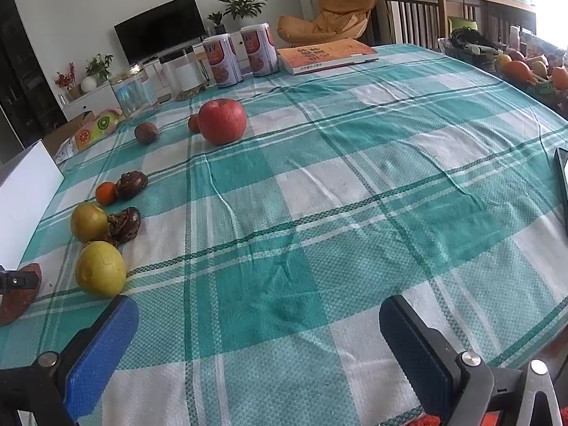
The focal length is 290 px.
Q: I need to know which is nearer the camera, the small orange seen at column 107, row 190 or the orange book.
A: The closer one is the small orange.
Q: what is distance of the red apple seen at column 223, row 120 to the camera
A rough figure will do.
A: Depth: 14 inches.
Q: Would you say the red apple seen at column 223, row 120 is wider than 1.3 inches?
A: Yes
